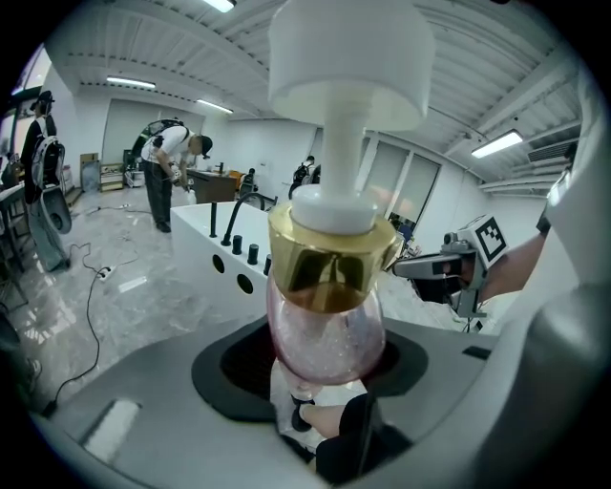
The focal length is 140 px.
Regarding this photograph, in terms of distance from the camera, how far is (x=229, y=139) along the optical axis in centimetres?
457.1

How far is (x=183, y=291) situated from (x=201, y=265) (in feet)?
1.298

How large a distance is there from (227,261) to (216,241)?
0.135 meters

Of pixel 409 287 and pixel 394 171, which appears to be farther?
pixel 394 171

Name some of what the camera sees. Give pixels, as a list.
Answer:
- bottle (325,329)

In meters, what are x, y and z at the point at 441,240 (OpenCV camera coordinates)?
(3.279, -0.071, 2.757)

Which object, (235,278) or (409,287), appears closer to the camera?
(235,278)

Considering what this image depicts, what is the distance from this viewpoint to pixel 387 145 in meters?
2.971

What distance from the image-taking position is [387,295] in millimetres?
1772

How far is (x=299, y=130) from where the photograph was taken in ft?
12.013

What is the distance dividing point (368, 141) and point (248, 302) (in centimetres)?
419.7

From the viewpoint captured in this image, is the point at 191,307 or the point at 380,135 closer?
the point at 191,307

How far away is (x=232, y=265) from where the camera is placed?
2.109 ft

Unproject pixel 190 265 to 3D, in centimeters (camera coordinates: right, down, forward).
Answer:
(-85.3, 16.8, 88.1)

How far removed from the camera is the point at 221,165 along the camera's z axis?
1.946 meters

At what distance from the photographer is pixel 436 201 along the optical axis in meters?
2.650

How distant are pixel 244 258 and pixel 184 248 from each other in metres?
0.628

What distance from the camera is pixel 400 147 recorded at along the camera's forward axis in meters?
2.802
